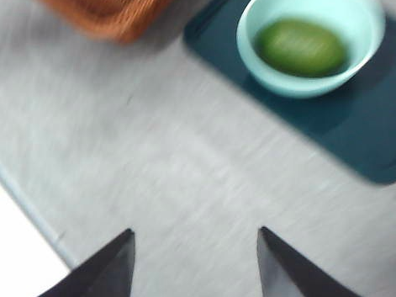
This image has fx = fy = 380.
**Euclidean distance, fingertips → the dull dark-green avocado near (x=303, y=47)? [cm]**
27.1 centimeters

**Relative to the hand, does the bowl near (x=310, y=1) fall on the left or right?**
Right

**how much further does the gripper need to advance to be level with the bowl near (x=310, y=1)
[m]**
0.295 meters

